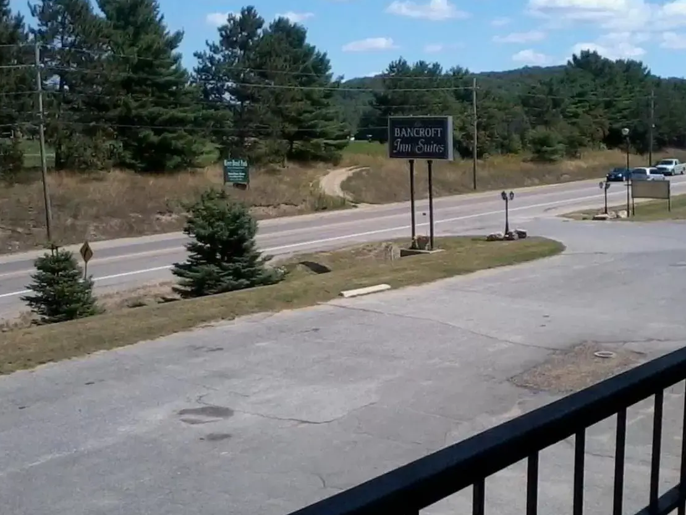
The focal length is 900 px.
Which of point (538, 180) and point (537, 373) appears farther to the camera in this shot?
point (538, 180)

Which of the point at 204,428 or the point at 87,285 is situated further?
the point at 87,285

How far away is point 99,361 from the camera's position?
41.0 ft

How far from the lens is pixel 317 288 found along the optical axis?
18.2m

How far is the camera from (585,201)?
51.5 m

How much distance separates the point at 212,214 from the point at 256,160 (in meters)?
39.7

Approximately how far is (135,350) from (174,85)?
135ft

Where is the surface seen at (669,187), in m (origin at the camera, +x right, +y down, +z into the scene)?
(14.99, -3.23, 40.75)

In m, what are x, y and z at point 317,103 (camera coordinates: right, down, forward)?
(-1.75, -10.52, 61.29)

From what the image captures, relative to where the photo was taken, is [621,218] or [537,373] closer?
[537,373]

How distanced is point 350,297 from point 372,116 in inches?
2336

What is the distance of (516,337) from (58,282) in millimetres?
9401

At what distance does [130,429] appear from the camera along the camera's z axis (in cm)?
953

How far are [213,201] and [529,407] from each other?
11708 mm

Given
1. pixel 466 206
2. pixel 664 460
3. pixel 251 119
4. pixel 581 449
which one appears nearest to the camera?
pixel 581 449

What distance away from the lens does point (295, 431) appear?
30.6 feet

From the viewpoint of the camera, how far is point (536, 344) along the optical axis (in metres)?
13.4

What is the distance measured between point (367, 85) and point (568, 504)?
230 feet

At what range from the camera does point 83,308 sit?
59.3 feet

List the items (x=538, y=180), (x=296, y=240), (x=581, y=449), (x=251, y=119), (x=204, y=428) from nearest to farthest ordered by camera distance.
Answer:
(x=581, y=449) < (x=204, y=428) < (x=296, y=240) < (x=251, y=119) < (x=538, y=180)

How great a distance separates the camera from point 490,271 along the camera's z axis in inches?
846

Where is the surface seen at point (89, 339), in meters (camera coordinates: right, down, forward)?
(-3.74, 1.21, 13.52)

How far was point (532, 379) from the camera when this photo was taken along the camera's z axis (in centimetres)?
1141
